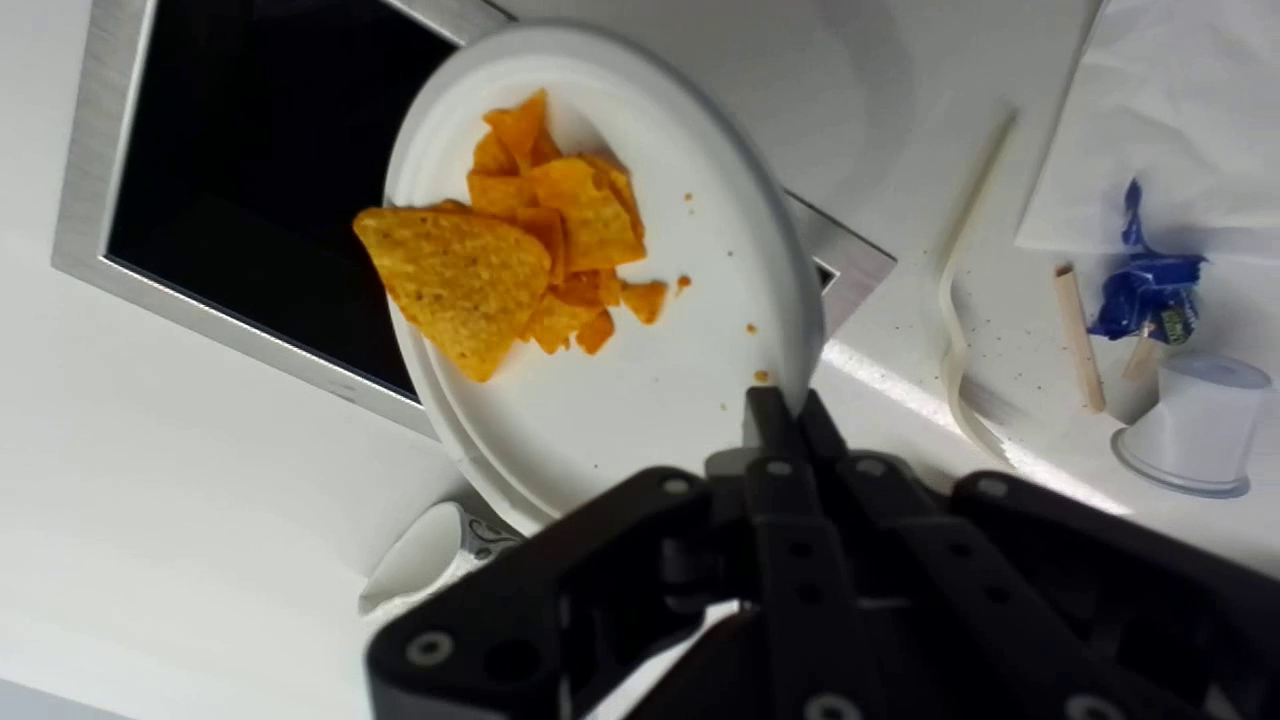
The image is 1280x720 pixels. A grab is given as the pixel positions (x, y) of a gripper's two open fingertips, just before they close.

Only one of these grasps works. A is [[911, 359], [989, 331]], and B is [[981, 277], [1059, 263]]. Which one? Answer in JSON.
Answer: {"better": "A", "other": "misses"}

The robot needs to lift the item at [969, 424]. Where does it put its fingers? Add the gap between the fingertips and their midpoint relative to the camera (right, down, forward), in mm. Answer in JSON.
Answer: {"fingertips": [[916, 348], [988, 332]], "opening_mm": 28, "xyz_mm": [126, -9, 302]}

